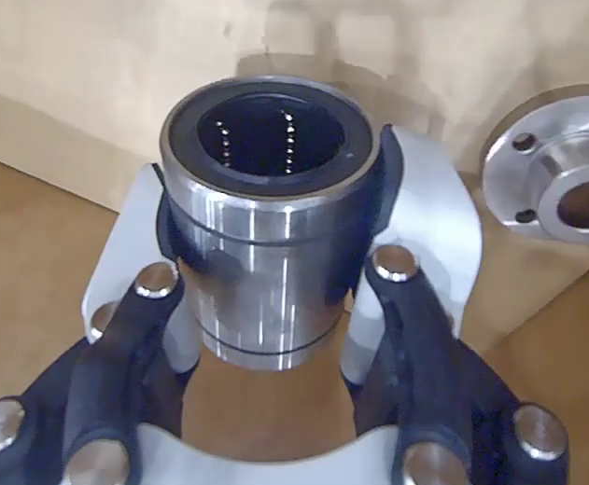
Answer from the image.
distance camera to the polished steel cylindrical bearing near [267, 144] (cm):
11.8
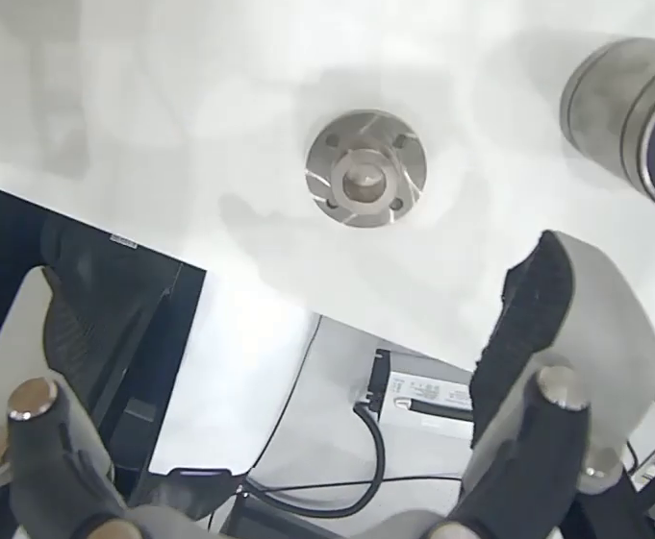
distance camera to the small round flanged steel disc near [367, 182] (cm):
21.2
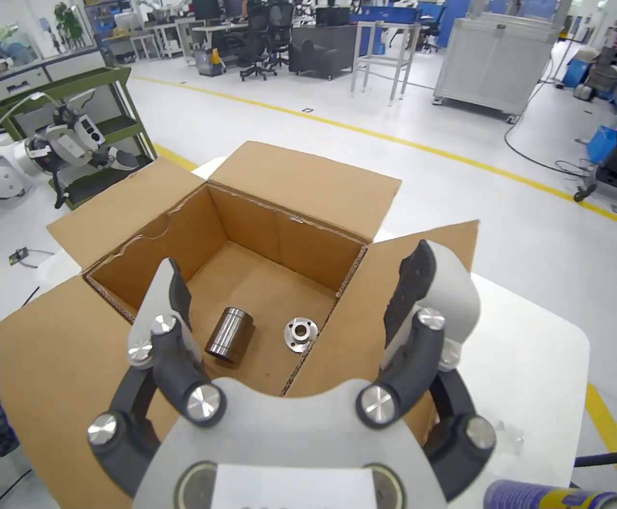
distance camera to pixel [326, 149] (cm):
227.6
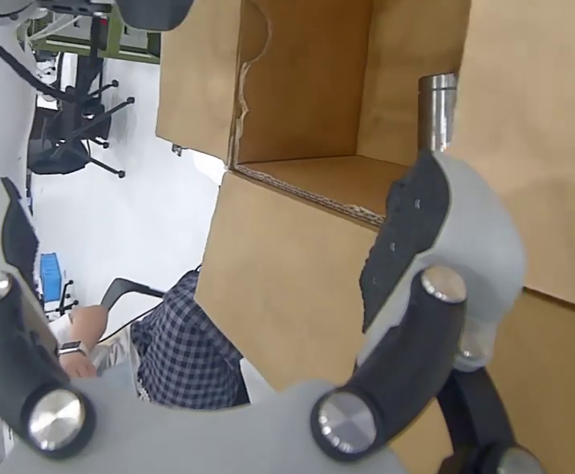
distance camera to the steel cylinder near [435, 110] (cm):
28.4
